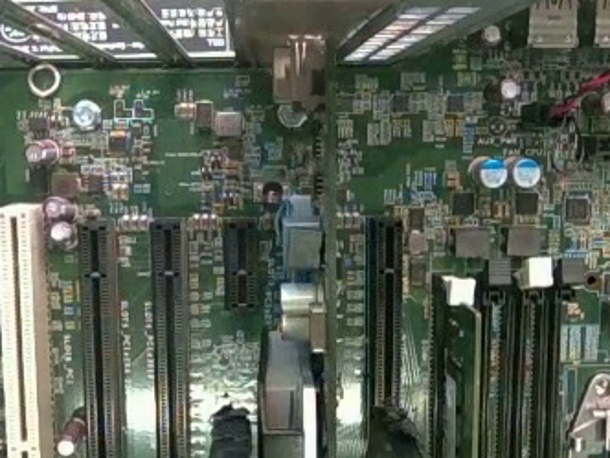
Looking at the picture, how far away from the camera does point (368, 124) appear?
8.18 inches

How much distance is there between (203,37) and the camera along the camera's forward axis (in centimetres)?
16.5

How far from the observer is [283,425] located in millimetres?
134

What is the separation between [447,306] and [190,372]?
0.08 m

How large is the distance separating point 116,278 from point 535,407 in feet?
0.42

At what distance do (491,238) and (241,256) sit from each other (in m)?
0.07

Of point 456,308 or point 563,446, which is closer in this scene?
point 456,308

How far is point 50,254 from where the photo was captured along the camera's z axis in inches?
8.02

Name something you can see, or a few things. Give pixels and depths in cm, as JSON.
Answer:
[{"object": "motherboard", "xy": [146, 127], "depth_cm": 20.3}, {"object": "gpu", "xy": [291, 423], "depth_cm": 13.5}]

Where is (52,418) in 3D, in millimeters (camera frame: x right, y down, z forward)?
(-74, 55, 209)

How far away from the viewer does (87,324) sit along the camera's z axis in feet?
0.68

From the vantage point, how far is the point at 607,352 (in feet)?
0.72

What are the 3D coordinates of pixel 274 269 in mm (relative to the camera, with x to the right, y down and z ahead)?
(-9, 12, 210)

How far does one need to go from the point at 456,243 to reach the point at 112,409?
111 millimetres

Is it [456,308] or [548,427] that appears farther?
[548,427]

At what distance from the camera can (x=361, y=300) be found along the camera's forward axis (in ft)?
0.70

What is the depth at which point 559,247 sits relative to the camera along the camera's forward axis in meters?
0.22
